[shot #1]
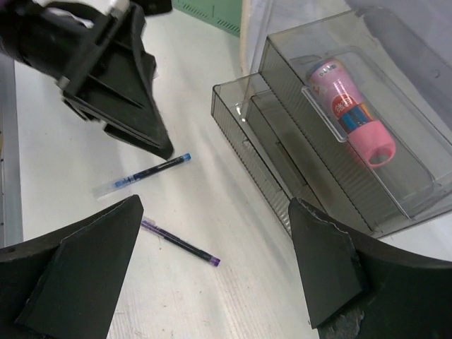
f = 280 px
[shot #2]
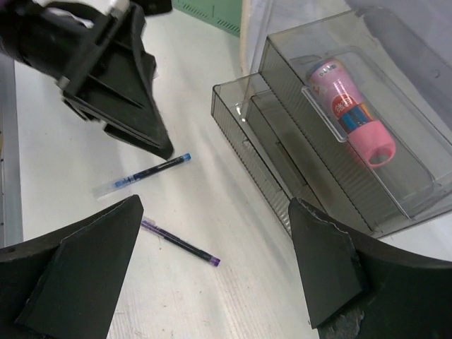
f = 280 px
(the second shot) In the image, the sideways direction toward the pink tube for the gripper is right.
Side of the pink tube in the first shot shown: right.
